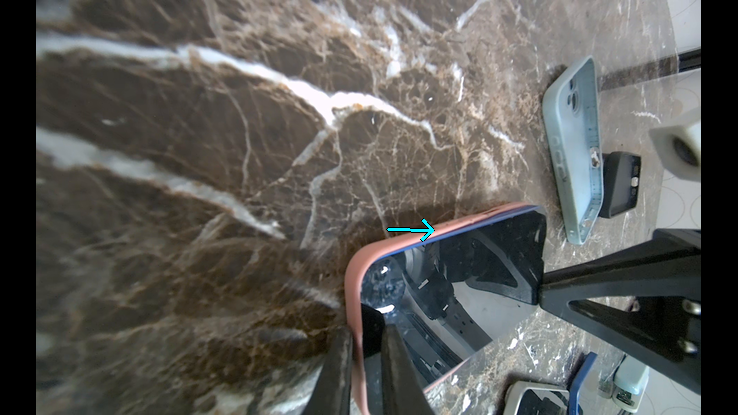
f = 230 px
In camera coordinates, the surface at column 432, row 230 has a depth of 10.6 centimetres.
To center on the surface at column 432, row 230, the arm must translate right.
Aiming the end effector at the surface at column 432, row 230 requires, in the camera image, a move up.
